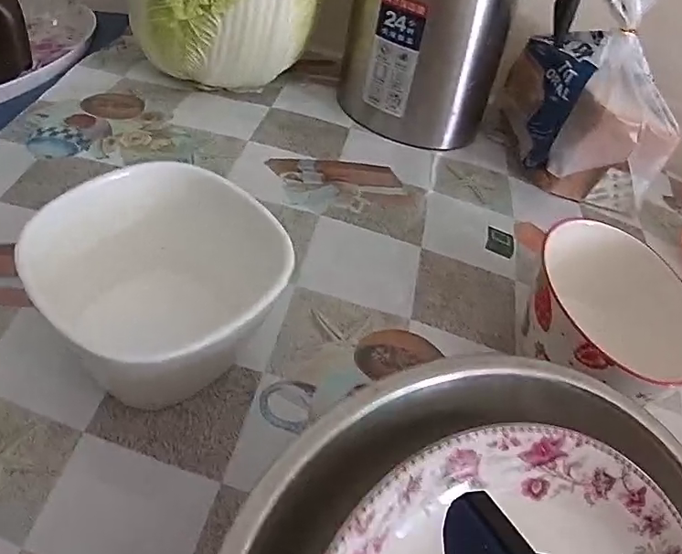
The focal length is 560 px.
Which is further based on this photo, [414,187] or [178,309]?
[414,187]

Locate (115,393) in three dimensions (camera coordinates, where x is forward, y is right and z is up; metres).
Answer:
(0.229, -0.099, -0.051)

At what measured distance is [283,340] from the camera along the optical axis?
285mm

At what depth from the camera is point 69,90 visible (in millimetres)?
415

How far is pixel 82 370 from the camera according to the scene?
0.246m

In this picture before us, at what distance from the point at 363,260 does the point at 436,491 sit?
0.170 metres

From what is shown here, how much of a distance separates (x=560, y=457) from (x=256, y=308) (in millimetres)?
137

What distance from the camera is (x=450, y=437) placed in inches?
7.66

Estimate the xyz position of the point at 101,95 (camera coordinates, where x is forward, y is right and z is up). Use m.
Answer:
(0.416, -0.189, 0.155)

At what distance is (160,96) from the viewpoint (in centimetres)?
42.8

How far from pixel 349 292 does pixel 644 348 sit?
18.8cm

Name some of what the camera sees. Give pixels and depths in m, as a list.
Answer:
- flask label [400,50]: 0.396 m

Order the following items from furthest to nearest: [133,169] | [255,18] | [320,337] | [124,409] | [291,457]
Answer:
[255,18] > [320,337] > [133,169] > [124,409] > [291,457]

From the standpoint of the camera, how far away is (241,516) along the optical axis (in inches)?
6.22

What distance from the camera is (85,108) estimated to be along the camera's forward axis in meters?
0.398

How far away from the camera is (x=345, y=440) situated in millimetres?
186

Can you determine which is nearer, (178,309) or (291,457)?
(291,457)

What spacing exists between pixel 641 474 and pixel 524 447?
0.190 feet
